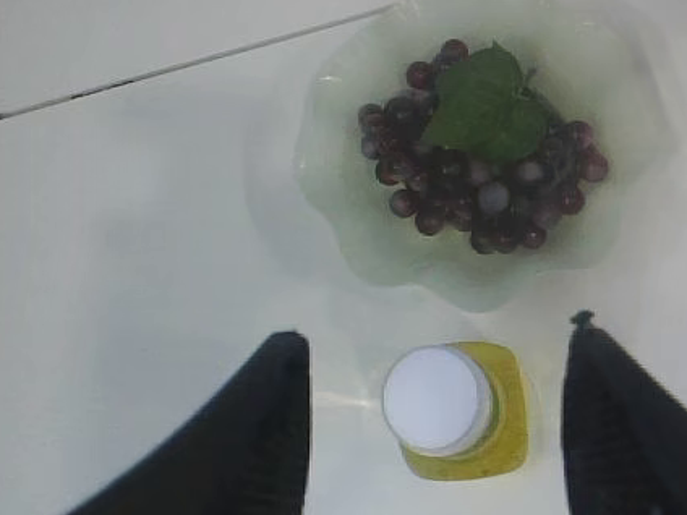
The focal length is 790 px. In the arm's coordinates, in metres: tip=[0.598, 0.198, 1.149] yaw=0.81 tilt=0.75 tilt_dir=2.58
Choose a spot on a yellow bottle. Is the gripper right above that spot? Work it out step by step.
Yellow bottle: at (454, 397)
Going straight down, the gripper lands at: (530, 451)
Gap right in the image ≈ -0.024 m
Gap up in the image ≈ 0.016 m
Image right, in the arm's axes = (cos(yaw), sin(yaw)) = (cos(0.81), sin(0.81)) = (0.689, 0.724)
Image up, in the arm's axes = (-sin(yaw), cos(yaw)) = (-0.724, 0.689)
Move = gap right * image right + gap up * image up = -0.024 * (0.689, 0.724) + 0.016 * (-0.724, 0.689) = (-0.028, -0.006) m
Target = tip + move = (0.598, 0.198) + (-0.028, -0.006) = (0.570, 0.192) m
Length of the move = sqrt((-0.028)^2 + (-0.006)^2) = 0.029 m
Lined up (within 0.02 m)? 0.029 >= 0.02, so no
